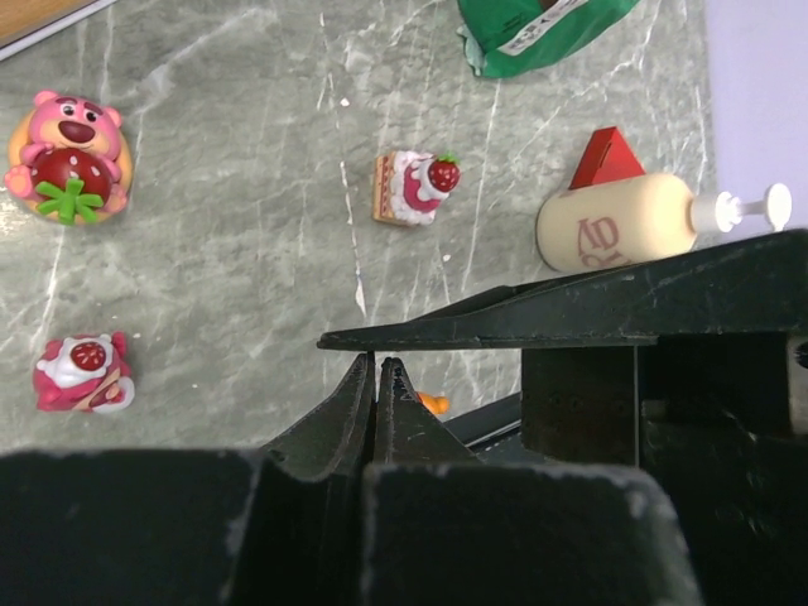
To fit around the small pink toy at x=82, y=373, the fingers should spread 47 millimeters.
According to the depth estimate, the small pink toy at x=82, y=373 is 213 millimeters from the camera.
